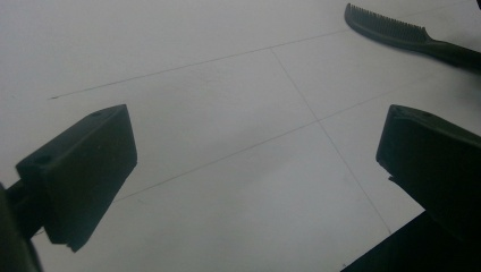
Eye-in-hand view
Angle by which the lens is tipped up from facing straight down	28 degrees
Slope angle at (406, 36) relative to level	37 degrees
